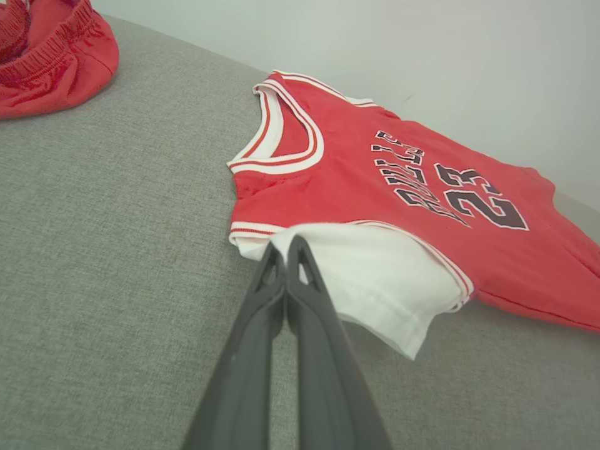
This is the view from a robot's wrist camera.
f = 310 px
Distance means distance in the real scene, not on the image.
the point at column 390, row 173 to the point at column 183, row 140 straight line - 19.6 cm
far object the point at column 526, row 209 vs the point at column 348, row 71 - the point at column 348, row 71
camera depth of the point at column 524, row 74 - 57.5 cm
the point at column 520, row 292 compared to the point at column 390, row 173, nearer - the point at column 520, row 292
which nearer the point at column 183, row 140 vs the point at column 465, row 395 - the point at column 465, row 395
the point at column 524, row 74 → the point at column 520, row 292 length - 52.7 cm
